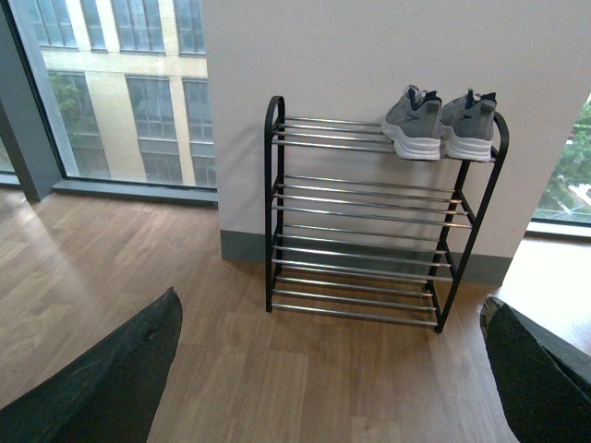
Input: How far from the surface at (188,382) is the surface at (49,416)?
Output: 80.5 cm
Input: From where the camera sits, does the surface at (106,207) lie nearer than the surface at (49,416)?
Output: No
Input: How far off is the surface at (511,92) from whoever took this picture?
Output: 78.4 cm
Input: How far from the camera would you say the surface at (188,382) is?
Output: 78.2 cm
